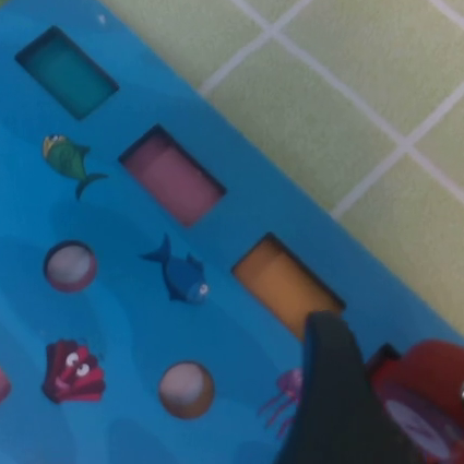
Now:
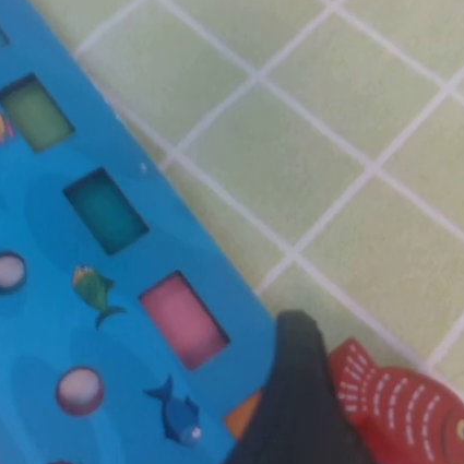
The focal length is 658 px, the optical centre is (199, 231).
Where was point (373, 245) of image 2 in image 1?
out of view
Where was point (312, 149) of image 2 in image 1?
[430, 28]
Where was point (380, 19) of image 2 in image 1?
out of view
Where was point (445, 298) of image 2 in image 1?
out of view
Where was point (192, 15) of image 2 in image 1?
out of view
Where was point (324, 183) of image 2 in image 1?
[444, 68]
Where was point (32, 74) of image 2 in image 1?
out of view
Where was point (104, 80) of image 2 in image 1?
out of view
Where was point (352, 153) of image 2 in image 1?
out of view
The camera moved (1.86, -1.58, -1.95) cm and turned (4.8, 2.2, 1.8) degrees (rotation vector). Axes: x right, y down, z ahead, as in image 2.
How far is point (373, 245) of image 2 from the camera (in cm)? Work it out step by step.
Same point in image 1: out of view, so can't triangulate
Estimated depth ~ 19.5 cm
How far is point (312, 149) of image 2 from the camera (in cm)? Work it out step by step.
Same point in image 1: (430, 28)
Lens distortion: small
Corrected for the turn = (430, 28) rotated by (-4.8, -2.2, -1.8) degrees = (392, 83)
Disparity in x = 392 - 312 = 80 px
Pixels from centre = 392 - 199 = 193 px
Depth = (focal length * move right - pixels from centre * move ahead) / disparity = (658 * 1.86 - 193 * (-1.95)) / 80 = (1223.88 - (-376.35)) / 80 = 1600.23 / 80 = 20.0 cm
